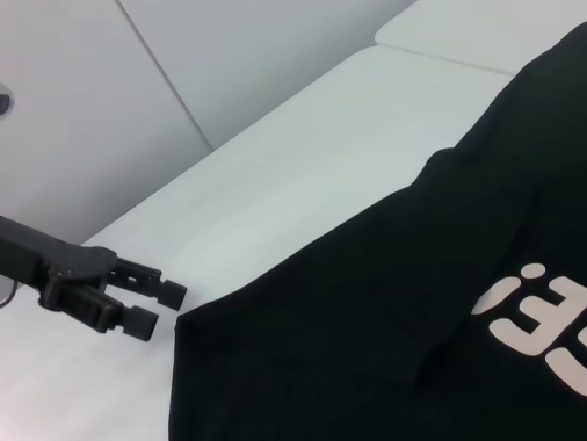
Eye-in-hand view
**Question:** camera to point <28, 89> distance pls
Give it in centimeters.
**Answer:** It's 71.5 cm away.

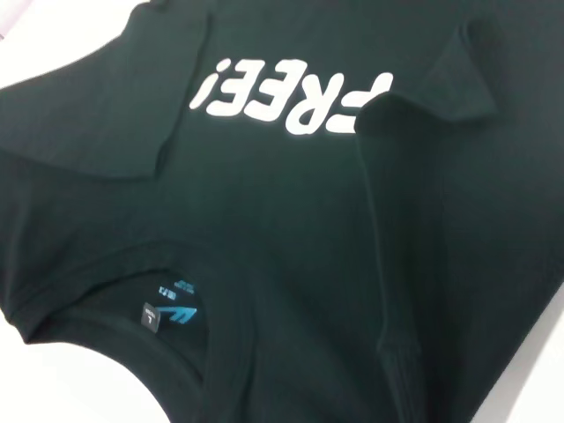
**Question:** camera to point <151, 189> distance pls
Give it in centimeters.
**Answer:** It's 41.2 cm away.

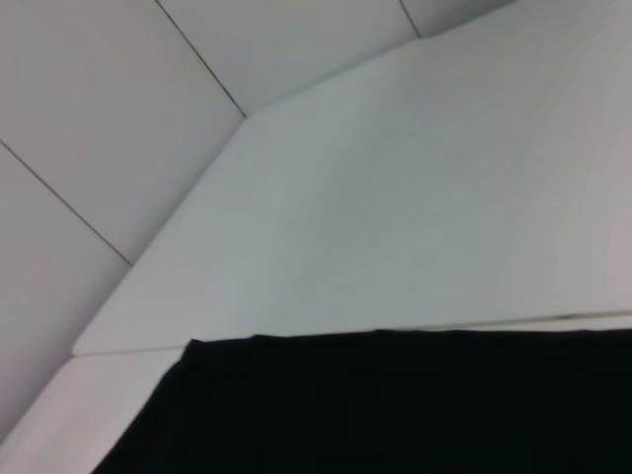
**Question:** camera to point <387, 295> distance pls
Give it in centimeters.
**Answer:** It's 52.4 cm away.

